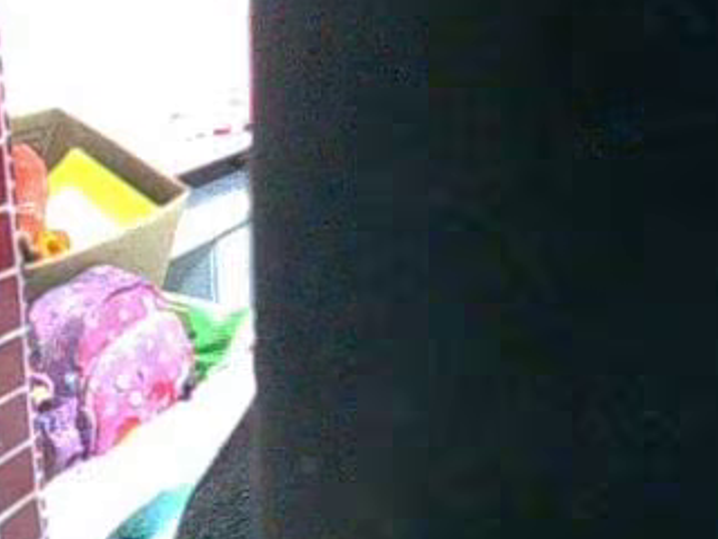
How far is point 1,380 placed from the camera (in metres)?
0.671

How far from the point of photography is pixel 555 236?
0.061m

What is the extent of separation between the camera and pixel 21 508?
71.9 centimetres

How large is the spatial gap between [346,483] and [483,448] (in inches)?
0.41

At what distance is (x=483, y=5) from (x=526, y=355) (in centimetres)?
2.4

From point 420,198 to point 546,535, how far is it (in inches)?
1.03

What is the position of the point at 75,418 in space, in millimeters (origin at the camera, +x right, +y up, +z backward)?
(-268, -142, -861)

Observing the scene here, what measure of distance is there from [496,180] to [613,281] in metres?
0.011

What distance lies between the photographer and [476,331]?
63 millimetres

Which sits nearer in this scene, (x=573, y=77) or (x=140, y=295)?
(x=573, y=77)

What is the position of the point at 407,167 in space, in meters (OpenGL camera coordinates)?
(0.003, 0.007, -0.061)

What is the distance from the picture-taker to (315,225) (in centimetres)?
6.3

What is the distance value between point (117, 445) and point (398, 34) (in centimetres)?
89.3

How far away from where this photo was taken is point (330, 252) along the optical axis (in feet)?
0.207

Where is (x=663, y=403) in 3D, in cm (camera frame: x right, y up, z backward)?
(2.1, -0.9, -6.4)

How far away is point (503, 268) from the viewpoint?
62 millimetres

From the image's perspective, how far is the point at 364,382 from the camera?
0.065 meters

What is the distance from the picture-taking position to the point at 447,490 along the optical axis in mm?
66

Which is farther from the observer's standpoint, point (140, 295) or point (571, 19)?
point (140, 295)

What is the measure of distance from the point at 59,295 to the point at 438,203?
89.9cm
